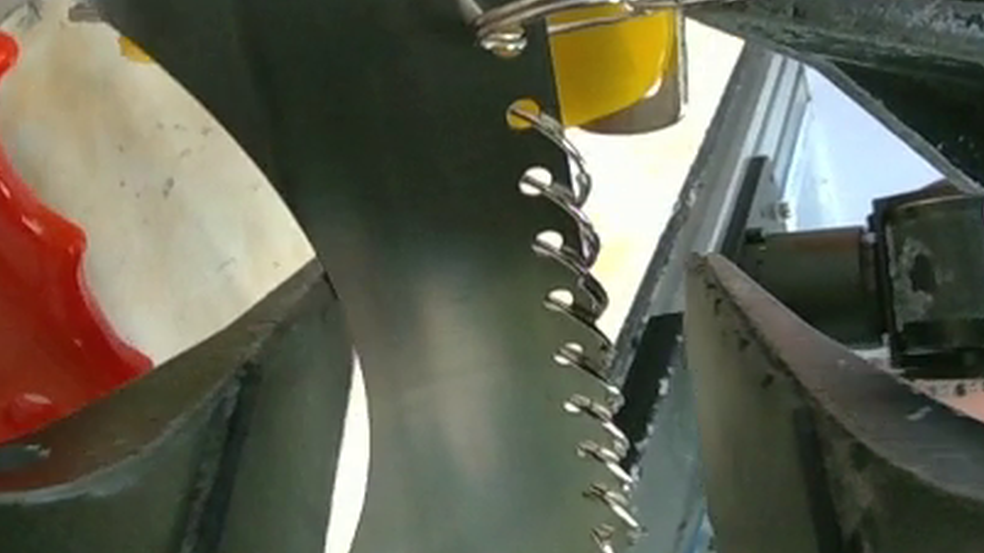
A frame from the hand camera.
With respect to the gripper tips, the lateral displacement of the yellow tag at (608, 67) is 1 centimetre to the right.
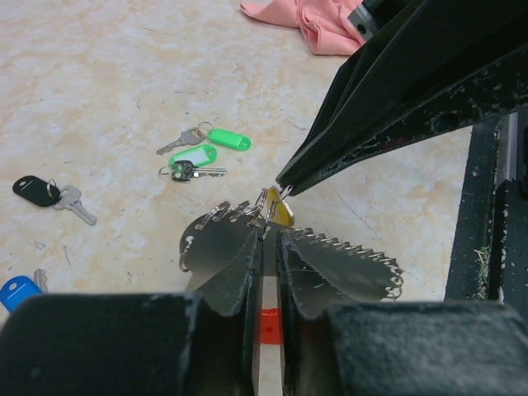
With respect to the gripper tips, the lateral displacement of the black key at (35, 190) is 21 centimetres to the left.
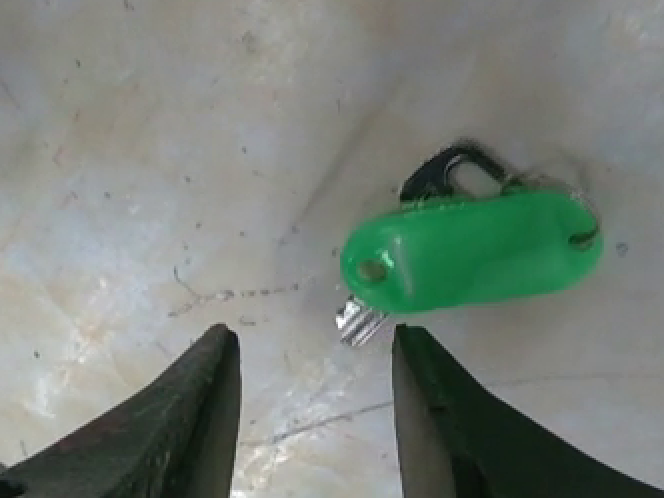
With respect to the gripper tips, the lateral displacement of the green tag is 2 centimetres to the right.
